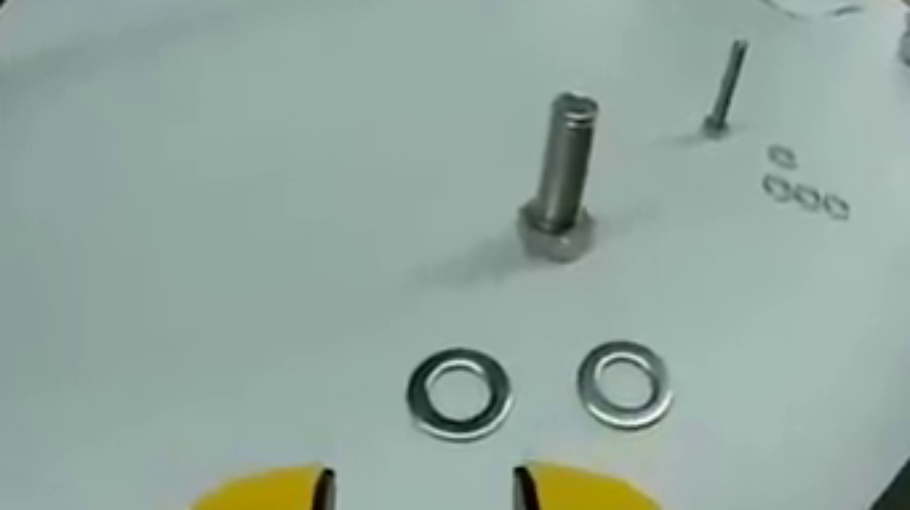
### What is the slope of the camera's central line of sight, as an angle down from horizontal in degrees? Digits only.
47

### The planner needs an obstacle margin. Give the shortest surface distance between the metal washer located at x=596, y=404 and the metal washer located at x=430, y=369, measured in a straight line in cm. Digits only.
2.4

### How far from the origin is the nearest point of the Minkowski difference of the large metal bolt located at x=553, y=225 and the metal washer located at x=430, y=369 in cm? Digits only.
5.3

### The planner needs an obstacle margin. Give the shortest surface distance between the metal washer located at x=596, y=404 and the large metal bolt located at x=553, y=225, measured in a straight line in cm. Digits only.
4.2

